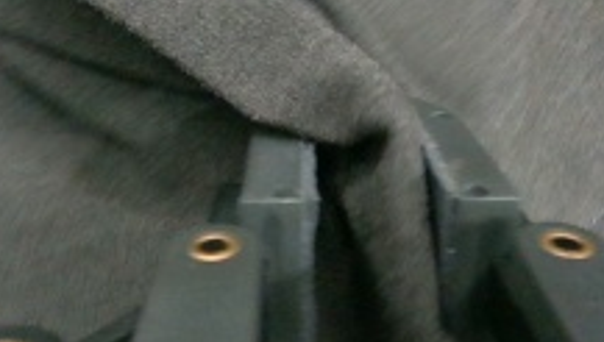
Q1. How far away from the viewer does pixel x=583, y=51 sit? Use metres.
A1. About 0.174m

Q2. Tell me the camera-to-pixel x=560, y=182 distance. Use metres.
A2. About 0.169m

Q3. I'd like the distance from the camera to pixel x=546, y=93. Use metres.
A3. About 0.170m

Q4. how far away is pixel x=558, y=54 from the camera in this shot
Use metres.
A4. About 0.172m

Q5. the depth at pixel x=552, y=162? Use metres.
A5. About 0.168m

